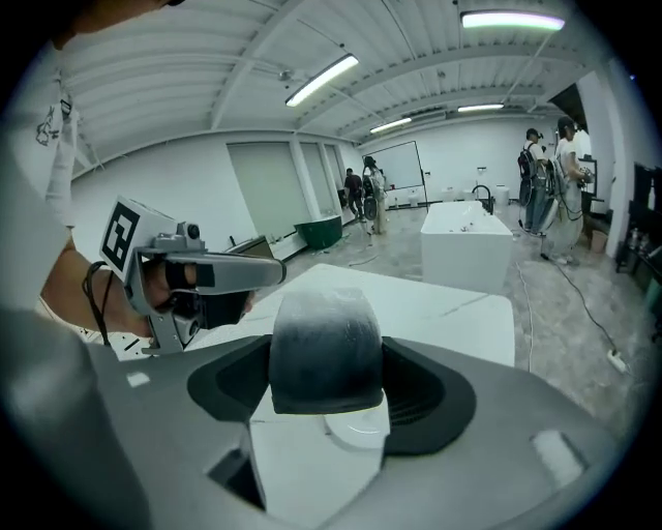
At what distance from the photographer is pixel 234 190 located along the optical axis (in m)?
2.392

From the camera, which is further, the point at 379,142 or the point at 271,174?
the point at 379,142

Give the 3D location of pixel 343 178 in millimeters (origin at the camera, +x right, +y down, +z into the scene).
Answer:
(511, -2618, 4688)

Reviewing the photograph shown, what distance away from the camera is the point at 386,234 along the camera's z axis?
10.569 ft

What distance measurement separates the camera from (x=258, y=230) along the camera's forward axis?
295.6cm

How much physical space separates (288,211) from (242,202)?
1.133 meters

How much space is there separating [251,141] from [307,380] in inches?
146.15

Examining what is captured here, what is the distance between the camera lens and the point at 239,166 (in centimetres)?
245.3

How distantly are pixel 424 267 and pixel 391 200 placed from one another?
15.963 feet

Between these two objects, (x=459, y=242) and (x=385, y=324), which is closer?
(x=385, y=324)

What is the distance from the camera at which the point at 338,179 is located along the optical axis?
15.127 feet

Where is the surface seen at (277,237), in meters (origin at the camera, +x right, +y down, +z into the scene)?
(-1.116, -0.489, 3.344)

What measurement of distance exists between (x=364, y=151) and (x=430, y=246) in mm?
5550

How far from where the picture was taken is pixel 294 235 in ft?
11.871

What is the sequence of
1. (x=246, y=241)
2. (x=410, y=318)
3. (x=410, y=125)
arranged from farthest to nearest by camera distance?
(x=410, y=125), (x=246, y=241), (x=410, y=318)

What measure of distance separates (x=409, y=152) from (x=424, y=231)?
7.907 ft

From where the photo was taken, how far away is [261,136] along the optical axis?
256.8 centimetres

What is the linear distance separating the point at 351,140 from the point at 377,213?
131.16 inches

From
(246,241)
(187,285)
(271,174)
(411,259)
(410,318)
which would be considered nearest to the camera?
(187,285)

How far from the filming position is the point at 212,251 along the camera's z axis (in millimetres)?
2223

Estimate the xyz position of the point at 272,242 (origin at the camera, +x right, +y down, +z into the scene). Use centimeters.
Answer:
(-120.3, -36.6, 325.7)

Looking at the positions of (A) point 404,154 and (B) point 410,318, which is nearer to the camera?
(B) point 410,318

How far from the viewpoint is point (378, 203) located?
9.933 ft
